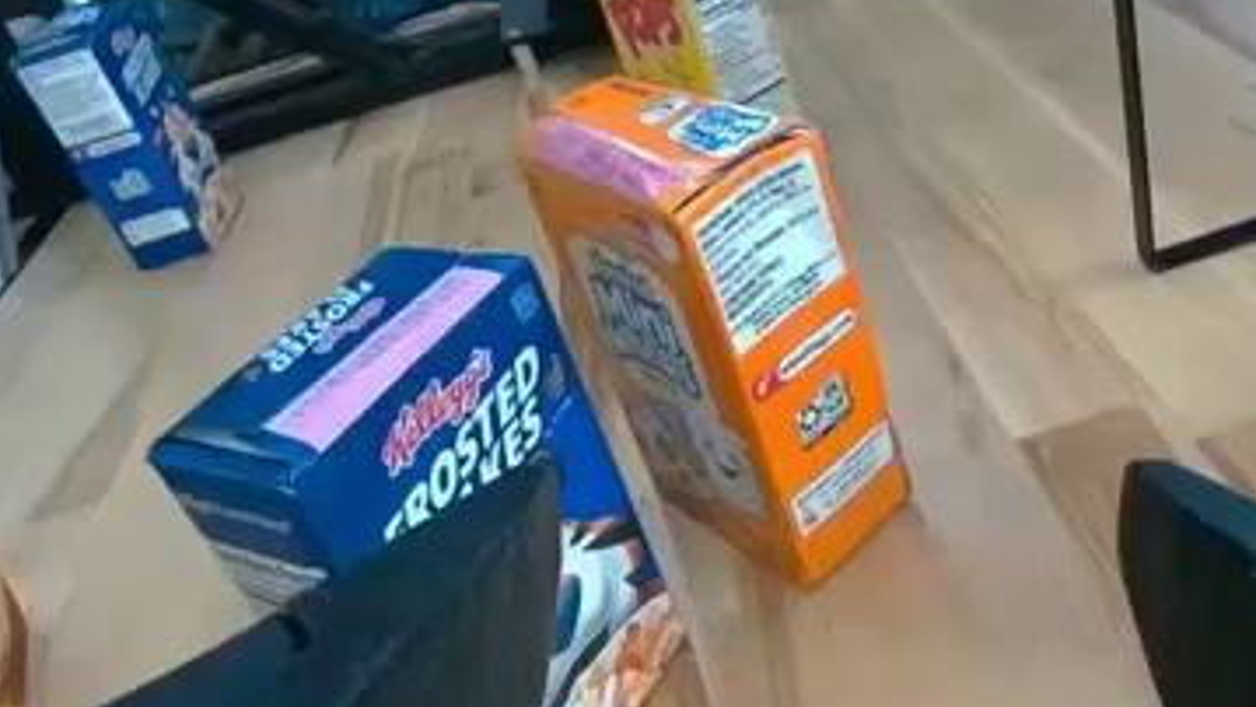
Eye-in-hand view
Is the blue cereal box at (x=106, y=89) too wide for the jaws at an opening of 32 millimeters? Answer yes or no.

yes

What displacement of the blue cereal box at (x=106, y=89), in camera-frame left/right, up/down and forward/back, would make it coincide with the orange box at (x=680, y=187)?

right: 297 millimeters, down: 81 millimeters and back: 301 millimeters

